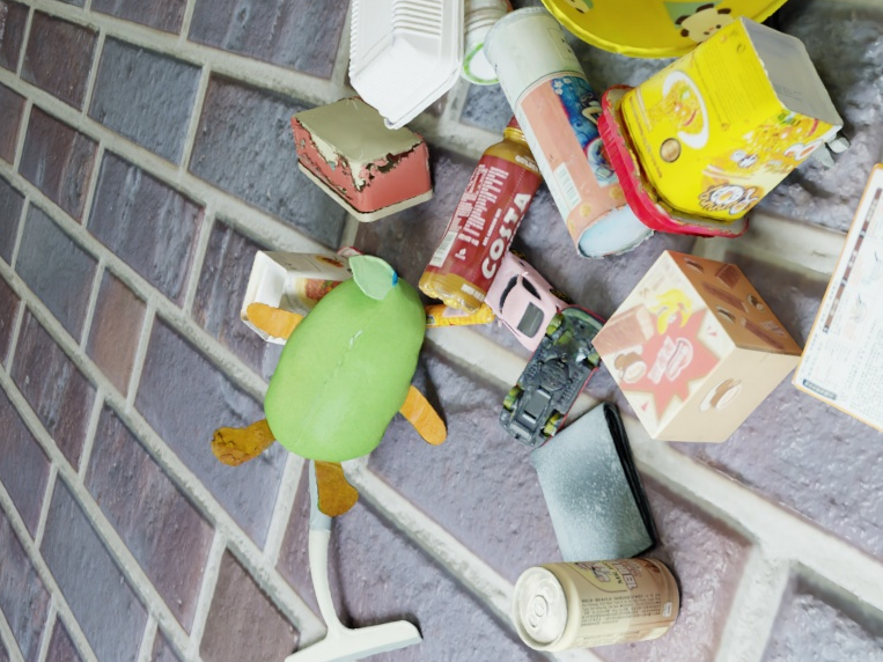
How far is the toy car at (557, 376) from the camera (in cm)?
85.5
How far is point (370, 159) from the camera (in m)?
1.04
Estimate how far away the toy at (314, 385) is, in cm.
100.2
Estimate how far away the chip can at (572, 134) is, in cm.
85.8
